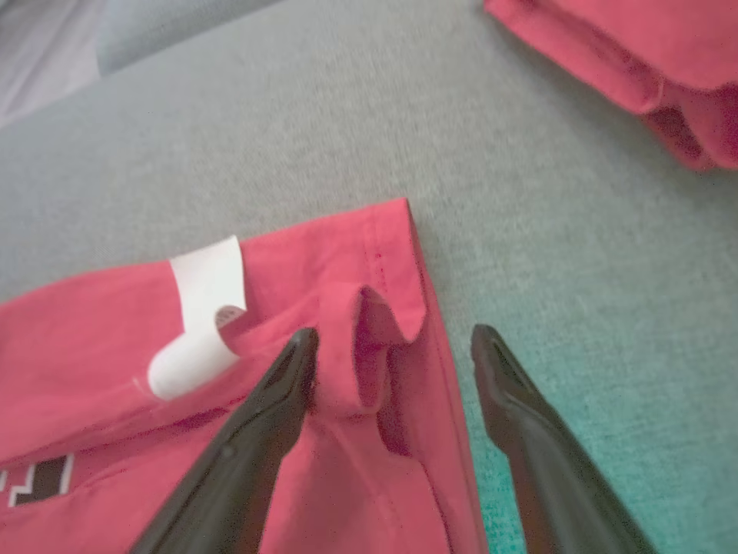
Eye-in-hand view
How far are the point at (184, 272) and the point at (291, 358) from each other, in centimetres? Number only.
7.1
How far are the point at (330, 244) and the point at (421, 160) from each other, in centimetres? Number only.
5.3
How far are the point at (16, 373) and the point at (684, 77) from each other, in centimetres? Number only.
24.2
